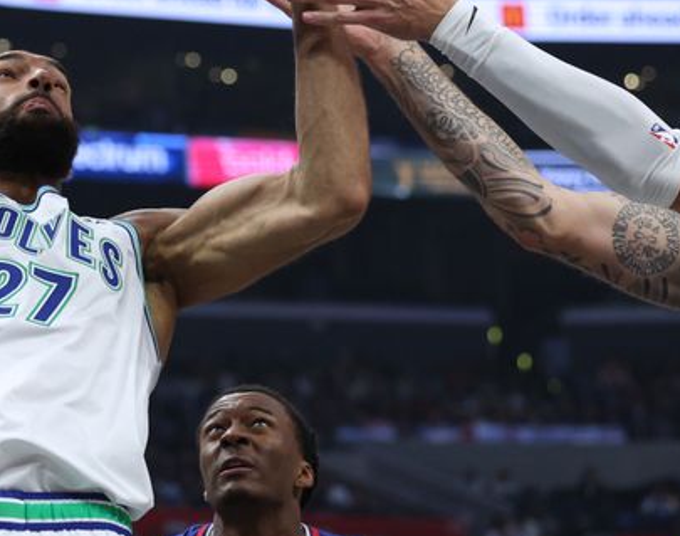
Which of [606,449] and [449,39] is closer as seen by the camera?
[449,39]

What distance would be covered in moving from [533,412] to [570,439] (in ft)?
3.70

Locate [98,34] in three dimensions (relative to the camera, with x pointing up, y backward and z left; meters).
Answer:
(4.09, -28.81, 4.23)

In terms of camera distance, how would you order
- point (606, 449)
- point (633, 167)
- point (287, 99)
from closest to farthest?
point (633, 167) < point (606, 449) < point (287, 99)

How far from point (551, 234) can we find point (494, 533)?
1730 cm

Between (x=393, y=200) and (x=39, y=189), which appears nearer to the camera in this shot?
(x=39, y=189)

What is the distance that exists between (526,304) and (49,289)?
27.8 metres

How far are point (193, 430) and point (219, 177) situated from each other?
5.46 m

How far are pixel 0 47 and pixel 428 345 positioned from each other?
378 inches

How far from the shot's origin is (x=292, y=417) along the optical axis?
15.5 feet

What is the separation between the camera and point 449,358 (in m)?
30.9

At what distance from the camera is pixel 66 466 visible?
10.6ft

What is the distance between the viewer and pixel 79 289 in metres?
3.51

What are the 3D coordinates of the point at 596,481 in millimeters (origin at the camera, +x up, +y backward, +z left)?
(-2927, -22618, -3527)

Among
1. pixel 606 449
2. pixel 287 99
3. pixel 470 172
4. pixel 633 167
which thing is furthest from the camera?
pixel 287 99

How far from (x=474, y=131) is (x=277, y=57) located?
1016 inches

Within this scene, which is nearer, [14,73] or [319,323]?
[14,73]

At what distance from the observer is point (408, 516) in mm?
20504

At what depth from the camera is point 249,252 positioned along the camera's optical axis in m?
3.74

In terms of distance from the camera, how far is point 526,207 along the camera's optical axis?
3.93m

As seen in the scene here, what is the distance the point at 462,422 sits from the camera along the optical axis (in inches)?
1016

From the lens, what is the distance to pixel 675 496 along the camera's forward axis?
2193 cm

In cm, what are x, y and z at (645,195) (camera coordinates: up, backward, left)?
(15, -331, -62)
